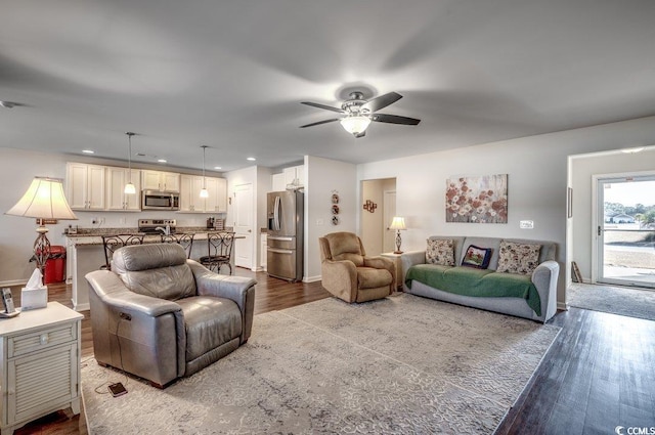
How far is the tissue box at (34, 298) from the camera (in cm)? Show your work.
Endpoints: (20, 298), (47, 298)
Physical size ≈ 19.7 cm
Apparent size = 47 - 20 = 27 px
Focal length ≈ 300 px
Depth = focal length × physical size / apparent size = 300 × 19.7 / 27 = 218.9 cm
